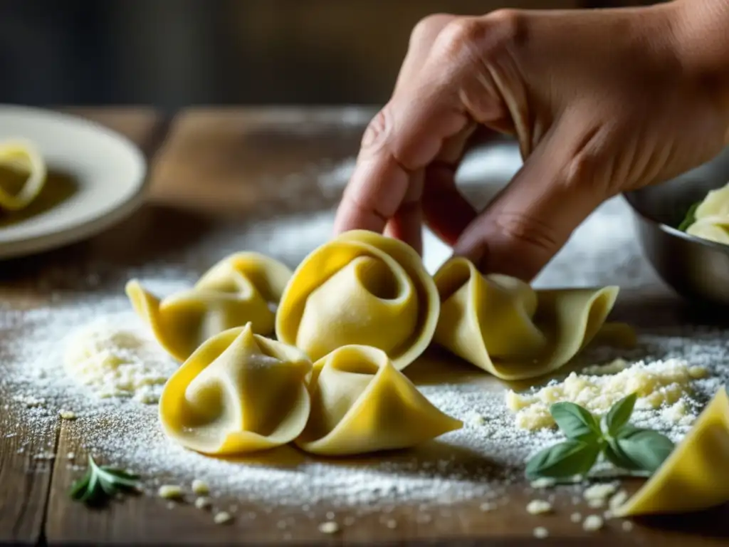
Input: Length of the green herb sprig @ column 599, row 443?
A: 0.060 m
B: 0.023 m
C: 0.014 m
D: 0.037 m
Output: D
Input: Tell me the distance from the viewpoint to the green herb sprig @ column 599, row 443.
A: 0.254 m
B: 0.420 m
Output: B
